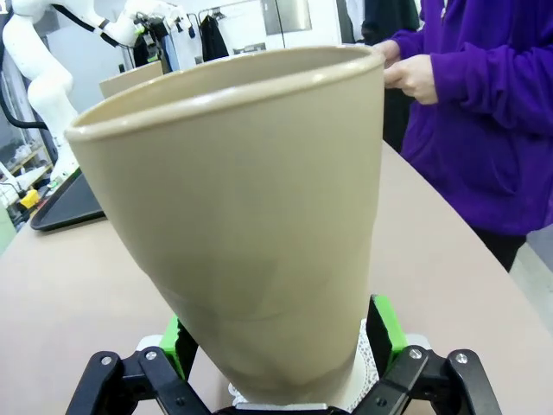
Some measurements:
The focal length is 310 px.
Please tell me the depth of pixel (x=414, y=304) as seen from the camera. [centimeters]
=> About 19.1 centimeters from the camera.
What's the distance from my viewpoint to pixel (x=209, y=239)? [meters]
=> Its depth is about 0.065 meters.
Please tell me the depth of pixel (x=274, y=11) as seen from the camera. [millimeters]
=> Maybe 3453 millimeters.
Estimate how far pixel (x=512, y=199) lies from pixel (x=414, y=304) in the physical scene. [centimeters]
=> Just about 38.8 centimeters.
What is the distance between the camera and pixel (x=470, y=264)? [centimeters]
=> Approximately 20.8 centimeters.
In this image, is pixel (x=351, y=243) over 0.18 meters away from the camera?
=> No.
